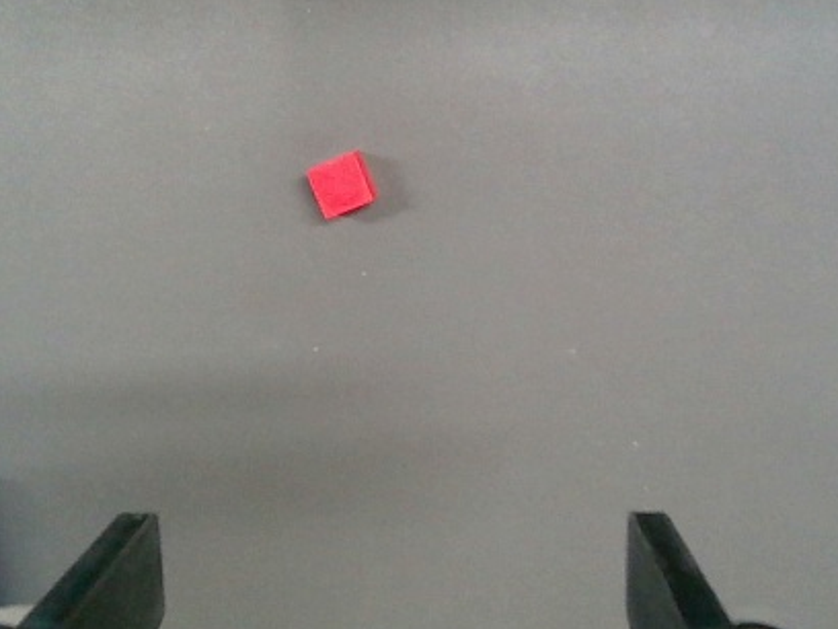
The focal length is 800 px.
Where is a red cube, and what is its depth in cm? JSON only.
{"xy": [339, 181], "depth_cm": 54.5}
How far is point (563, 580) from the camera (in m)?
0.621
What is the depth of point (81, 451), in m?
0.611
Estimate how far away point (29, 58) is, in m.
0.566
